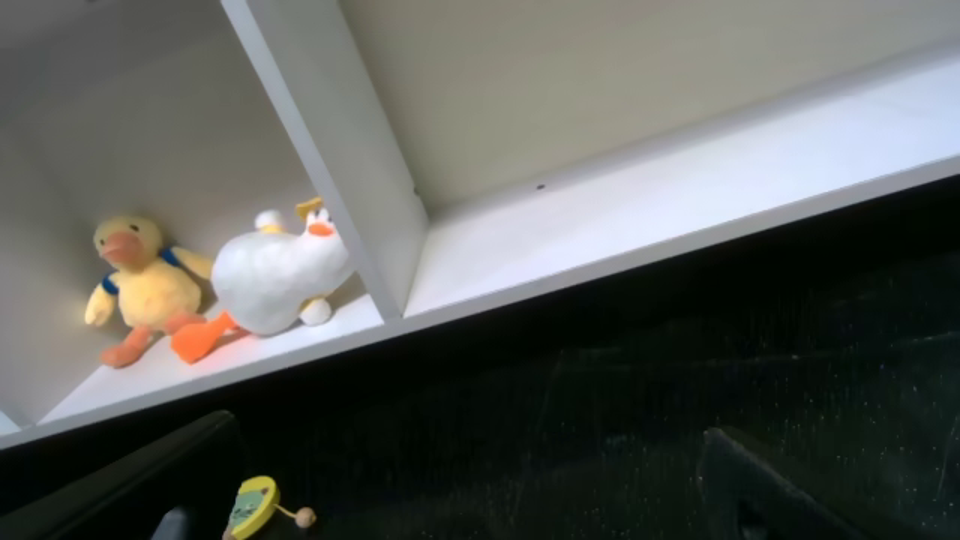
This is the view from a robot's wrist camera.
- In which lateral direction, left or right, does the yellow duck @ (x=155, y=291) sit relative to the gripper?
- Left, no doubt.
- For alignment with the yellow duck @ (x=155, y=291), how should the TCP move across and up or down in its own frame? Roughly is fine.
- It's 11 inches left and 6 inches down in the gripper's frame.
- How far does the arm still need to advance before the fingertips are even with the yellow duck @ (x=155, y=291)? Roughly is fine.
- About 11 inches, forward only.
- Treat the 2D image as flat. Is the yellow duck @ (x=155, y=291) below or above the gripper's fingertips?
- In the 2D image, the yellow duck @ (x=155, y=291) is above the gripper's fingertips.
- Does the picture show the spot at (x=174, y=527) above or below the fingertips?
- In the picture, the spot at (x=174, y=527) is below the fingertips.
